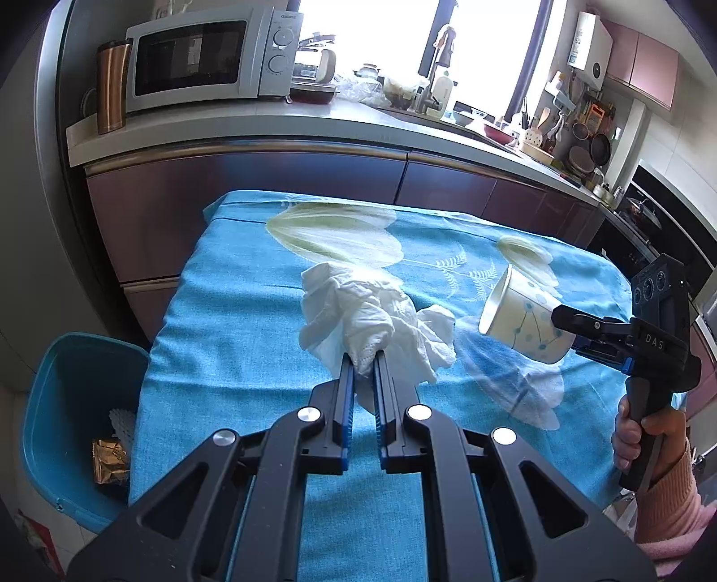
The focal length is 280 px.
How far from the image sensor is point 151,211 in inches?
16.81

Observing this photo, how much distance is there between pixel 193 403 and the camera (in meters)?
0.14

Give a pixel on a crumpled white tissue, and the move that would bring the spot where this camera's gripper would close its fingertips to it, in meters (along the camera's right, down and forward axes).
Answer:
(363, 314), offset (0.001, -0.024, -0.010)

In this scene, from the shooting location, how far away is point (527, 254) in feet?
1.26

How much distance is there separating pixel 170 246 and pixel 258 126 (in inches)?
12.74

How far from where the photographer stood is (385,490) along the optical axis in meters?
0.13

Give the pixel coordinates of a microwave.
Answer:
(202, 58)

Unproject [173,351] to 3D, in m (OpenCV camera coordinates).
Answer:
(-0.135, 0.044, 0.162)

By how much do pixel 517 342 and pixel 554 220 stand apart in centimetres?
118.3

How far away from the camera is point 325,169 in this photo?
0.53 meters

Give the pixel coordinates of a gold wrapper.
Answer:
[110, 461]

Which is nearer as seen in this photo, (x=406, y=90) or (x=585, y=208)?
(x=406, y=90)

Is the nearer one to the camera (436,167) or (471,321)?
(471,321)

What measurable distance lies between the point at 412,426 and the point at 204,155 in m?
0.54

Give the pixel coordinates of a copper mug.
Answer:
(112,85)

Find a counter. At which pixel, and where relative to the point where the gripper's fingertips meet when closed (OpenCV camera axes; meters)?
(314, 121), offset (-0.088, -0.352, 0.314)

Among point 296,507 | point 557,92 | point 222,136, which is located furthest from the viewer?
point 557,92

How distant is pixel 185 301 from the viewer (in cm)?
19.4

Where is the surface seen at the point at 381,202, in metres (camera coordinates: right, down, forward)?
(0.049, -0.211, 0.640)

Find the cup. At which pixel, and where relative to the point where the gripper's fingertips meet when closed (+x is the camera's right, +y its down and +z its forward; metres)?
(520, 318), offset (0.121, -0.013, 0.054)

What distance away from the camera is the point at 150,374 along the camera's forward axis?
0.14m

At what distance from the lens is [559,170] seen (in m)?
1.39

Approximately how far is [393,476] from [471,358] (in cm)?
12.4
